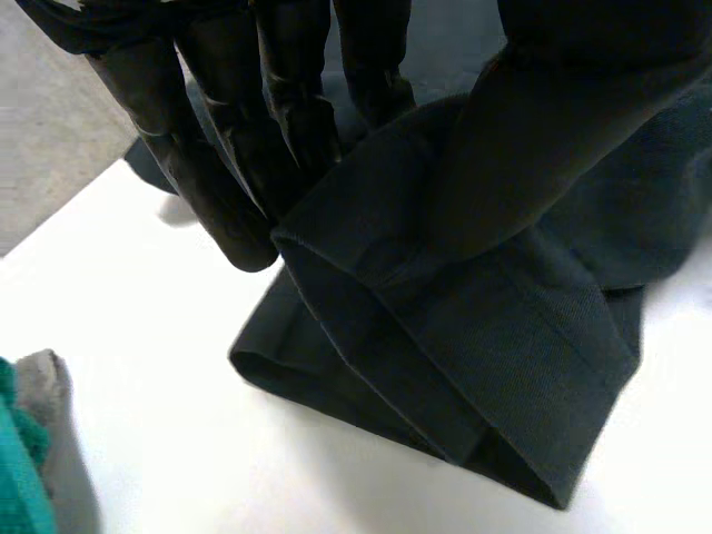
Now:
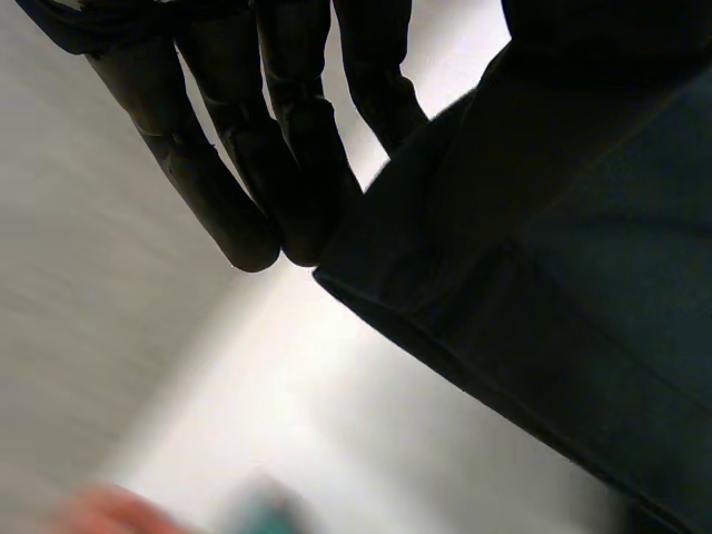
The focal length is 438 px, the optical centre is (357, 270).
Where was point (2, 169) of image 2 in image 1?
out of view
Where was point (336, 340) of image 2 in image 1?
[146, 214]
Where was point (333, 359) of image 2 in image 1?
[136, 231]
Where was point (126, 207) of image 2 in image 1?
out of view
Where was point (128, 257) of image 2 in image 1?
out of view
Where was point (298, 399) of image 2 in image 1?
[89, 267]
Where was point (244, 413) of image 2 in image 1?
[31, 279]
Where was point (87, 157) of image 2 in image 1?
out of view
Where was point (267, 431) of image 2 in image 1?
[47, 295]
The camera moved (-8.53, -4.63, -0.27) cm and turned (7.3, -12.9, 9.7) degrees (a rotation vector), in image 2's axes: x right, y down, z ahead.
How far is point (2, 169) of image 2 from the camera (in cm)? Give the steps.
In image 1: out of view, so can't triangulate
Depth by eye ≈ 47.4 cm
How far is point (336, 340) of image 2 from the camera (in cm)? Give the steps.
In image 1: (146, 214)
Lens distortion: small
With the camera's turn undone = (146, 214) rotated by (-7.3, 12.9, -9.7) degrees = (256, 298)
Parallax in x = 256 - 336 = -80 px
Pixels from centre = 256 - 357 = -101 px
Depth = (focal length × move right - pixels from centre × move ahead) / parallax = (438 × (-8.53) - (-101) × (-0.27)) / (-80) = (-3736.14 - 27.27) / (-80) = -3763.41 / (-80) = 47.0 cm
